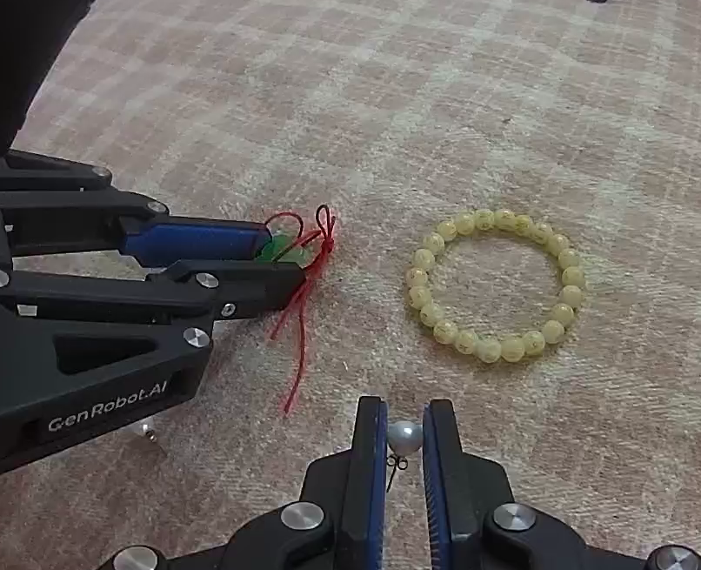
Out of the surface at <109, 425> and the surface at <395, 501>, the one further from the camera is the surface at <395, 501>.
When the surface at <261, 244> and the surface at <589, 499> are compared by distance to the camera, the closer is the surface at <589, 499>.
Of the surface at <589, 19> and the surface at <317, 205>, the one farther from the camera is the surface at <589, 19>.
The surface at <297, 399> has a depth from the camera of 0.168 m.
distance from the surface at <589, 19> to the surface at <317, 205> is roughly 0.191 m
